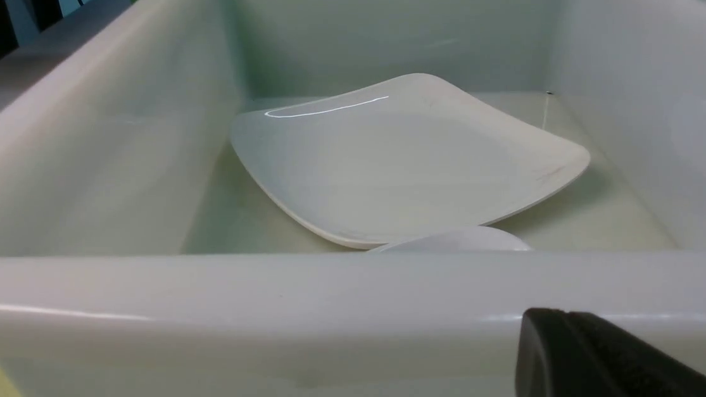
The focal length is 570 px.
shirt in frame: No.
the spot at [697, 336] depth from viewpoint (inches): 5.4
